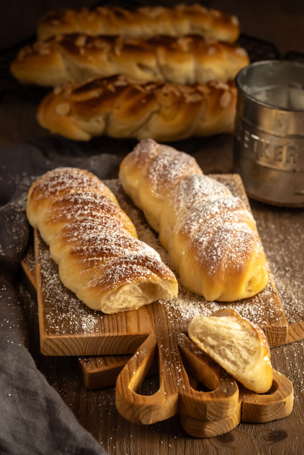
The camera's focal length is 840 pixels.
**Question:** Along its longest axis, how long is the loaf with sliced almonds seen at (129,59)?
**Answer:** Probably 12.4 inches.

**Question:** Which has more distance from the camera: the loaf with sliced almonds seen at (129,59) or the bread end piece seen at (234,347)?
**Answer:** The loaf with sliced almonds is further.

